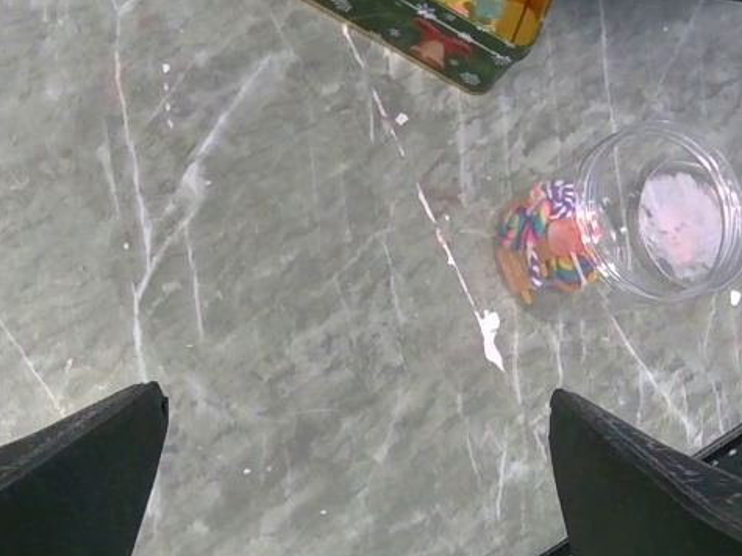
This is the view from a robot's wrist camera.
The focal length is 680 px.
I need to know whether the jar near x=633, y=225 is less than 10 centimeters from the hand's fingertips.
no

